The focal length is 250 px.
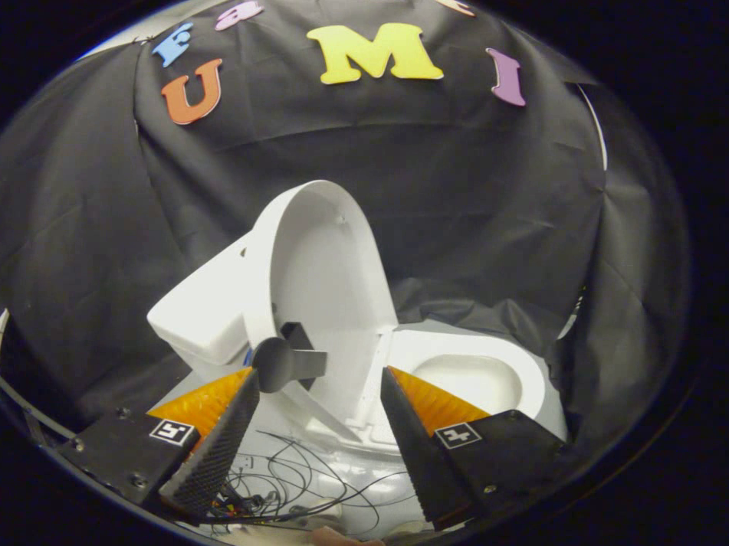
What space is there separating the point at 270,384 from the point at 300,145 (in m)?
0.851

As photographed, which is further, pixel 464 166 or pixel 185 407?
pixel 464 166

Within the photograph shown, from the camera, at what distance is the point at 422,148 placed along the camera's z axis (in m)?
0.721

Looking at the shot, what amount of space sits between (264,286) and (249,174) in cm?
85.6

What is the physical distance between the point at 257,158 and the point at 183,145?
0.353 m

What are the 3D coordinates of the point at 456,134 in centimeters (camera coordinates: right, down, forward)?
(33.5, -53.3, 66.6)

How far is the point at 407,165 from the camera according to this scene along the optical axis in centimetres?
77.1

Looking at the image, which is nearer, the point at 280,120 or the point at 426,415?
the point at 426,415

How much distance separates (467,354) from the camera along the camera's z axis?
48.2 centimetres

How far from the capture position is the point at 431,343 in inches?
20.07

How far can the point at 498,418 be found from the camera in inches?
2.89

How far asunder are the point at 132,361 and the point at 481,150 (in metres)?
1.743

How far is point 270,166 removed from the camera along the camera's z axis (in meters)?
0.775

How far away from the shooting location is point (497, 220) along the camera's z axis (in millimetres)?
855

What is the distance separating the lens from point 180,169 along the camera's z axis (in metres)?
0.725

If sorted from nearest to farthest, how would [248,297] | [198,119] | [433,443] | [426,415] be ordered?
[433,443] → [426,415] → [248,297] → [198,119]

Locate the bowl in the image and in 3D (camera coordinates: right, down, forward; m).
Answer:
(474,384), at (0.275, 0.299, 0.494)

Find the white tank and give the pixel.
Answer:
(205,311)

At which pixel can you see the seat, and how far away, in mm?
(523, 364), 435 mm

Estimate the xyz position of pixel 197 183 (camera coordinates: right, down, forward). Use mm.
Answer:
(-660, -429, 768)
